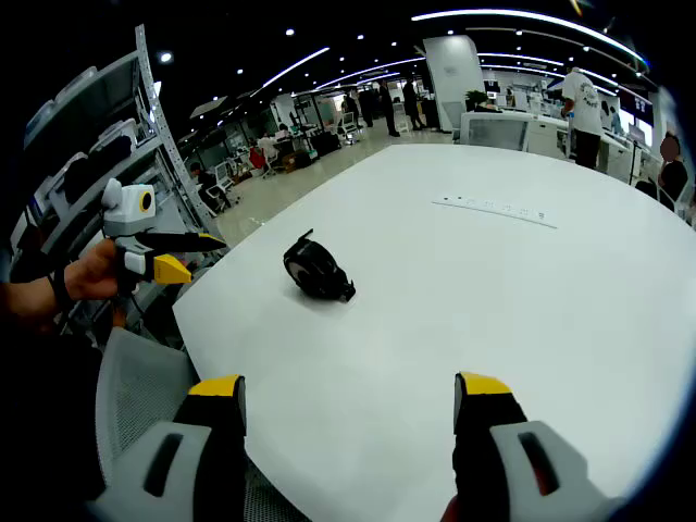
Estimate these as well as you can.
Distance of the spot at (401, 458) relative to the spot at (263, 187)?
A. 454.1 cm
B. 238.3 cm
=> A
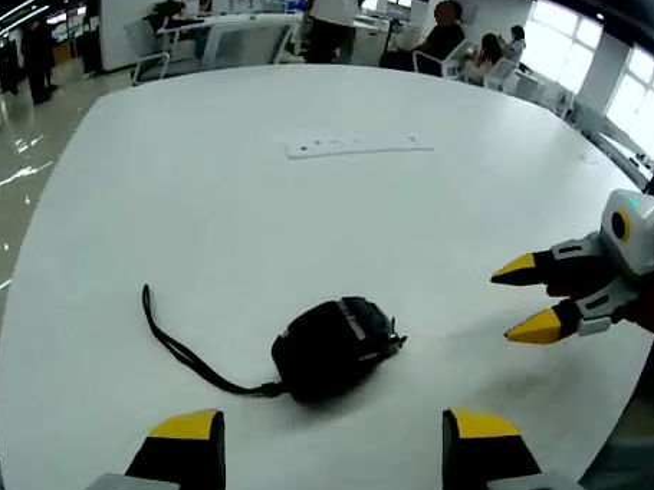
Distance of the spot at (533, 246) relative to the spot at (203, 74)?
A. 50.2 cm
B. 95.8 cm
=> B
